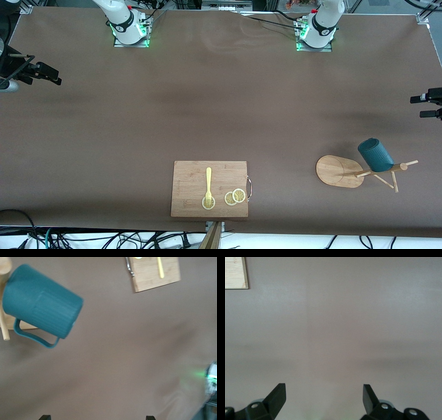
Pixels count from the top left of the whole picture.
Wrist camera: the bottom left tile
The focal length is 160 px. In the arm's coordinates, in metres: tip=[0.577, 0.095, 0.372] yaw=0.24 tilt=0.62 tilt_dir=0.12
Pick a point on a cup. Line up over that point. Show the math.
Cup: pixel (42, 304)
Spot straight below the gripper: (31, 364)
Gap right in the picture ~ -0.020 m (measured in the arm's xy plane; from this camera angle, the point appears right of the landing spot)
Gap up in the picture ~ 0.127 m
Picture right, in the arm's axes = (cos(yaw), sin(yaw)) = (cos(0.24), sin(0.24)) = (0.971, 0.238)
Picture up, in the arm's axes = (-sin(yaw), cos(yaw)) = (-0.238, 0.971)
Move = gap right * picture right + gap up * picture up = -0.020 * (0.971, 0.238) + 0.127 * (-0.238, 0.971) = (-0.050, 0.119) m
New position = tip + move = (0.577, 0.095) + (-0.050, 0.119) = (0.527, 0.214) m
Length of the move = sqrt((-0.050)**2 + 0.119**2) = 0.129 m
Lined up before moving (within 0.02 m)? 0.129 >= 0.02, so no
